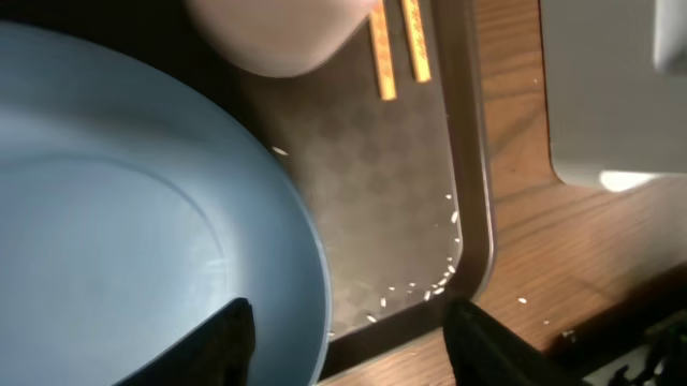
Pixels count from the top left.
How far is the blue plate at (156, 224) from where the fingertips are in centimetres? 11.0
